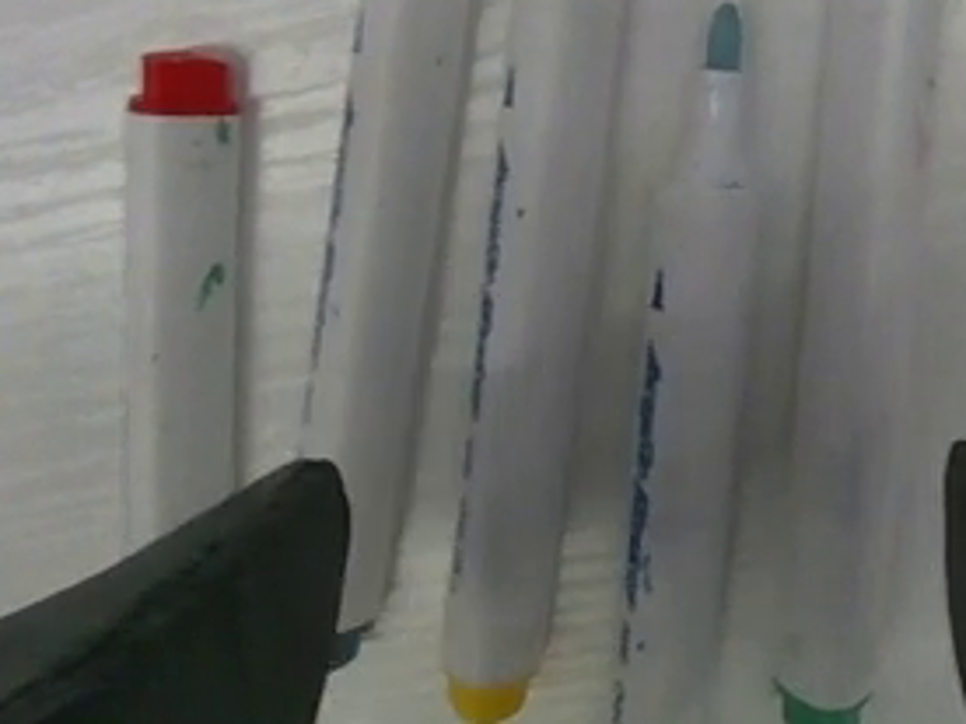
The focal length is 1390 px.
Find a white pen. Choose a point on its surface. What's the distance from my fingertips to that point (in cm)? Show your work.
Where the fingertips would meet: at (640, 486), depth ≈ 14.9 cm
White pen: at (701, 218), depth ≈ 16.5 cm
Forward = object depth - fingertip depth = 16.5 - 14.9 = 1.6 cm
Right of the fingertips ≈ 0.7 cm
Down from the fingertips ≈ -3.0 cm
Total distance = sqrt(forward^2 + right^2 + down^2) = sqrt(1.6^2 + 0.7^2 + (-3.0)^2) = 3.5 cm
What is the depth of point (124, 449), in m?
0.174
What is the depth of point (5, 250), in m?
0.171
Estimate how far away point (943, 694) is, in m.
0.179
